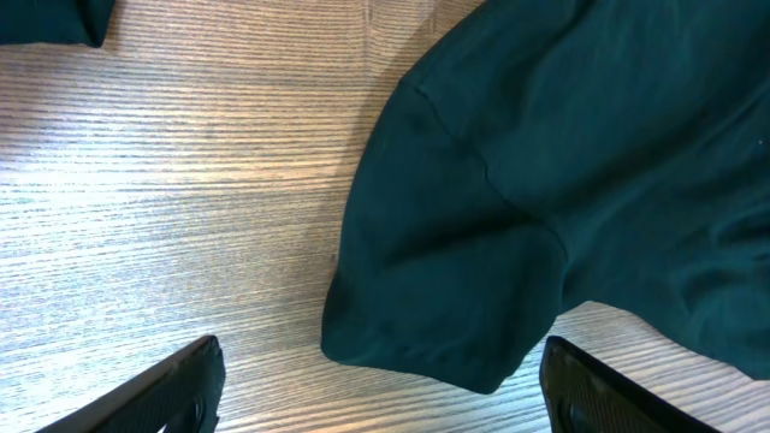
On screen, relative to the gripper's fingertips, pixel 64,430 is lower.
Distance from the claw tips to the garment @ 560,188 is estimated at 7.7 inches.
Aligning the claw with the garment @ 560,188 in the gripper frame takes 4.4 inches to the right and 0.8 inches down.
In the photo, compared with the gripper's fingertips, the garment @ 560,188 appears higher.
